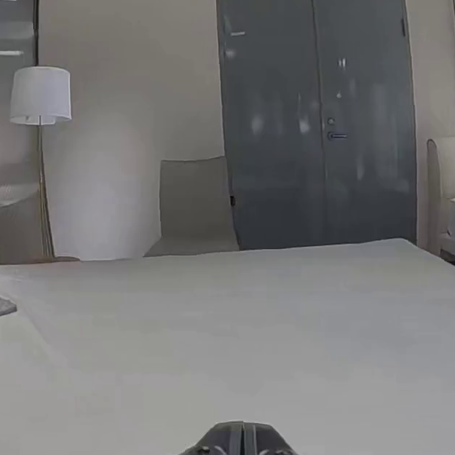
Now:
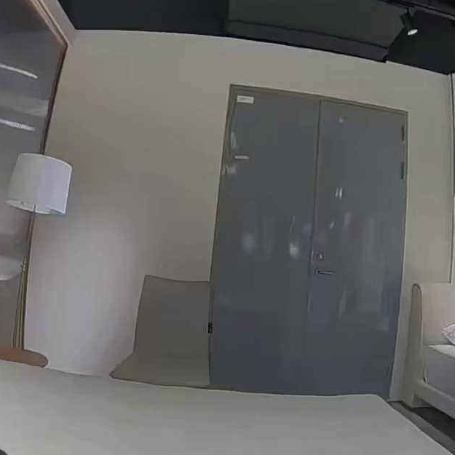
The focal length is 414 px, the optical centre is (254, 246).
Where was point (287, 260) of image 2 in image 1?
[299, 137]
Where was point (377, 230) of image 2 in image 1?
[385, 89]
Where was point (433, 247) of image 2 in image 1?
[443, 103]
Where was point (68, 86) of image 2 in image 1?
[48, 1]
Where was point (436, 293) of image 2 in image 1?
[451, 147]
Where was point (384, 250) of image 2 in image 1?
[394, 108]
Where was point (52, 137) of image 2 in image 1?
[43, 54]
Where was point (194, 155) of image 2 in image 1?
[190, 40]
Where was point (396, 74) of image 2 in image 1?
out of view
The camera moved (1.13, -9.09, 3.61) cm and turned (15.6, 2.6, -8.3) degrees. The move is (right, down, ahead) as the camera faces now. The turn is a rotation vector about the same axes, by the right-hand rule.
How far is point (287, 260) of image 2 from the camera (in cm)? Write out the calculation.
Match in image 1: (299, 137)
Lens distortion: small
Corrected for the turn = (299, 137) rotated by (-15.6, -2.6, 8.3) degrees = (286, 258)
Shift in y = 258 - 260 = -2 px, too small to triangulate
Depth ≈ 299.5 cm
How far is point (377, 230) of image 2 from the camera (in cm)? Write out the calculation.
Match in image 1: (385, 89)
Lens distortion: too large to triangulate
Depth ≈ 307.1 cm
